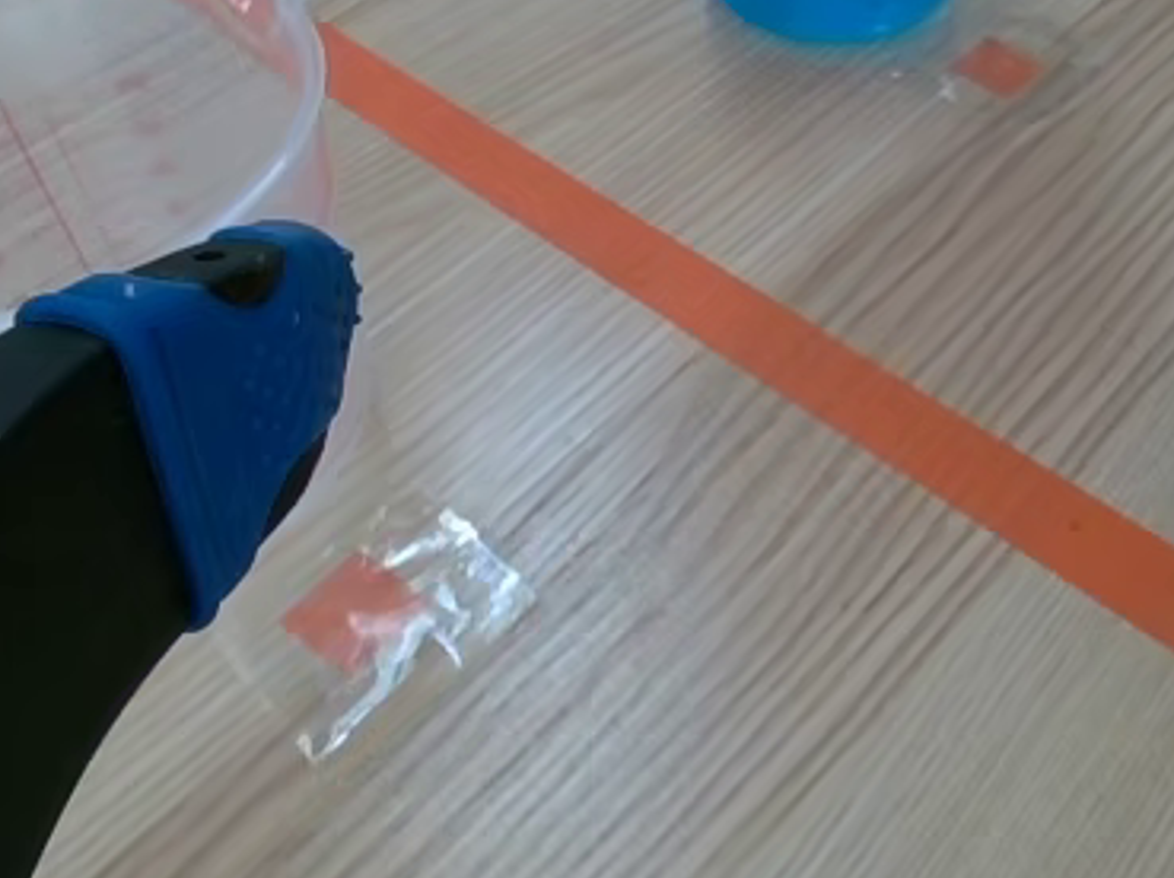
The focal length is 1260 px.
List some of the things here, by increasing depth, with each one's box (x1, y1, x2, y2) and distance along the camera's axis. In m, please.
1. orange tape strip: [280, 554, 420, 674], 0.231 m
2. clear tape piece: [283, 499, 535, 763], 0.234 m
3. orange tape strip: [951, 38, 1044, 99], 0.338 m

